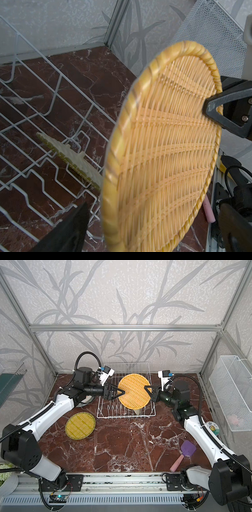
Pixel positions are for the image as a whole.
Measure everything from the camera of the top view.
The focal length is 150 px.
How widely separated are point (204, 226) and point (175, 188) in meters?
0.41

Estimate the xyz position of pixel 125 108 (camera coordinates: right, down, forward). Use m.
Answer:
(0.000, -0.008, 0.075)

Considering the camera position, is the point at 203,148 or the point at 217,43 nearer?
the point at 203,148

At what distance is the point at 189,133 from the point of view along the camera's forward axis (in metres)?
0.15

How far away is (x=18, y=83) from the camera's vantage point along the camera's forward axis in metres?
0.43

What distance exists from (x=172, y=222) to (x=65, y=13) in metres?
0.61

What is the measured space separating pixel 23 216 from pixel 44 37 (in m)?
0.47

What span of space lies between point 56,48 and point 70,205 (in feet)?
1.59

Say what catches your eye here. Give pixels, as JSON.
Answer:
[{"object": "pale textured plate", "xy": [70, 156]}]

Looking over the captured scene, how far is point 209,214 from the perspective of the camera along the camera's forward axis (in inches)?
16.78

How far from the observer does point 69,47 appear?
1.963ft

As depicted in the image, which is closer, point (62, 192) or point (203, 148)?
point (203, 148)

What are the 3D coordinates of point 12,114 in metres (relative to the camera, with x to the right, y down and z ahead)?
(-0.240, -0.024, 0.378)

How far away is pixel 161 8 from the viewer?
581 millimetres

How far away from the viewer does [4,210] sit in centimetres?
28.6

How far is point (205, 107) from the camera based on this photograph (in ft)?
0.49

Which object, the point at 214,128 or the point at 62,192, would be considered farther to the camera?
the point at 62,192

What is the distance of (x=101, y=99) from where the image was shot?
521 mm
